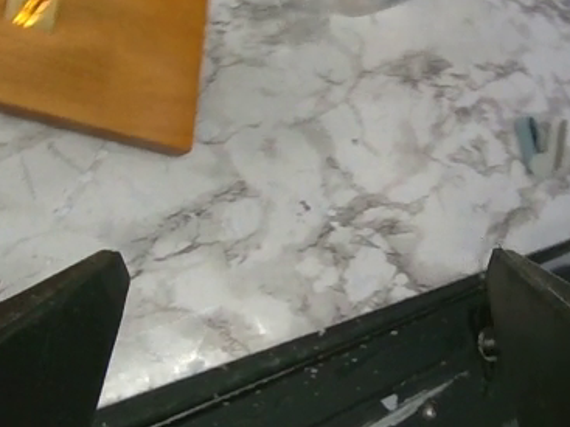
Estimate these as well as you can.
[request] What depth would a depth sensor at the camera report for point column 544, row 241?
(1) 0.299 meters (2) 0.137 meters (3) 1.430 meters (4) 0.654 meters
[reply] (4) 0.654 meters
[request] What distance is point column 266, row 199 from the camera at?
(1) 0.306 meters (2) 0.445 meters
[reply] (2) 0.445 meters
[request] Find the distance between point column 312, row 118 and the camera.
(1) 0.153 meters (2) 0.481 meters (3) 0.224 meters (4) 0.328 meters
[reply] (2) 0.481 meters
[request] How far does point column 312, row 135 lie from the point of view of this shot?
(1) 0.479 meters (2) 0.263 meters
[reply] (1) 0.479 meters
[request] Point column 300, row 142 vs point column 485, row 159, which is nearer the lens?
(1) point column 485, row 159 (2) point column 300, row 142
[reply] (2) point column 300, row 142
